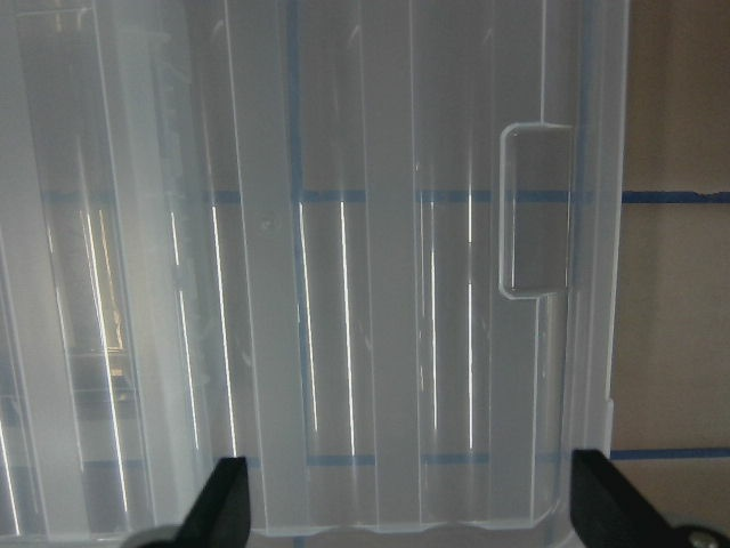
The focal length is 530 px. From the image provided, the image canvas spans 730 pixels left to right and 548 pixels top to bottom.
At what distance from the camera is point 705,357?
1.580ft

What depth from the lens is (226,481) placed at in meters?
0.130

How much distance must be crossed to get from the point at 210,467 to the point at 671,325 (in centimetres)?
41.8

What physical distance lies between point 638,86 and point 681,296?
0.610 feet

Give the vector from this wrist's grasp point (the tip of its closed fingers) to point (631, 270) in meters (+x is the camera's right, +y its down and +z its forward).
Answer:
(0.219, -0.061, 0.303)

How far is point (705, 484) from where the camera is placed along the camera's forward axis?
509mm

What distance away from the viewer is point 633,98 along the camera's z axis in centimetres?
43.4

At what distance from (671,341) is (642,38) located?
10.30 inches

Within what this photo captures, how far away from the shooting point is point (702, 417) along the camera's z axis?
0.494 metres

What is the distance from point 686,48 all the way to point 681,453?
1.192 feet

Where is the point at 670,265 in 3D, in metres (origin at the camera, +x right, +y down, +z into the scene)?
(0.265, -0.008, 0.463)

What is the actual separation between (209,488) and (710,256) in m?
0.481

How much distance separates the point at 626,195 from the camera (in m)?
0.450

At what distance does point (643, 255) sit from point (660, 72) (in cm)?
15.1

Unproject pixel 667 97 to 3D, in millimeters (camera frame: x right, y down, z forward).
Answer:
(247, -145, 435)

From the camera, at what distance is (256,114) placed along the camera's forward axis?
1.311 feet

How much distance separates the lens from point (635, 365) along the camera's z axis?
0.481 meters

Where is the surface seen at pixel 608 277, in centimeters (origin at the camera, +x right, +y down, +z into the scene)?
(12.3, 0.2, 27.0)

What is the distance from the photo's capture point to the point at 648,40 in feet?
1.397
